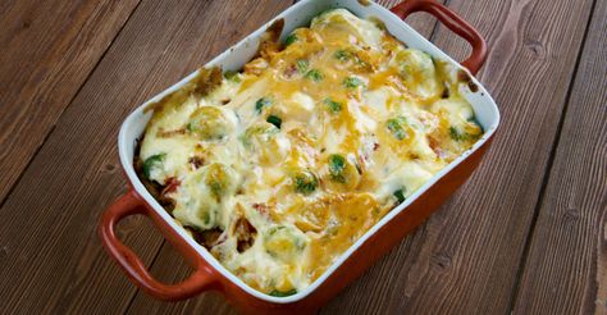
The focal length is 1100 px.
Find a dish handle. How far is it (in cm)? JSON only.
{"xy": [135, 261], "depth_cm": 73.6}
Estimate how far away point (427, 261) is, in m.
0.841
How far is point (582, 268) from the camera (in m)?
0.842
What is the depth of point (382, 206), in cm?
76.5
